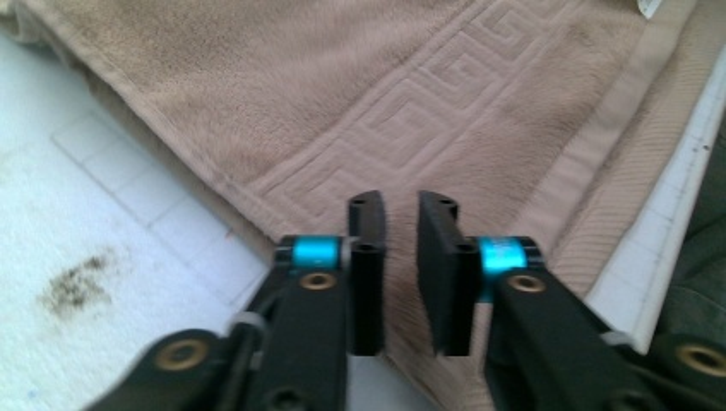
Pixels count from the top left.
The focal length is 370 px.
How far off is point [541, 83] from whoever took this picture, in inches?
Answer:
7
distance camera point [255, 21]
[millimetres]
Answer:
180
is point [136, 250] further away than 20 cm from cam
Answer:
Nope
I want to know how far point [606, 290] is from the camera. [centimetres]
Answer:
13
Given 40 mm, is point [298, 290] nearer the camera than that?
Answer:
Nope
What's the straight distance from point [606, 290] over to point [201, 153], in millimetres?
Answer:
158
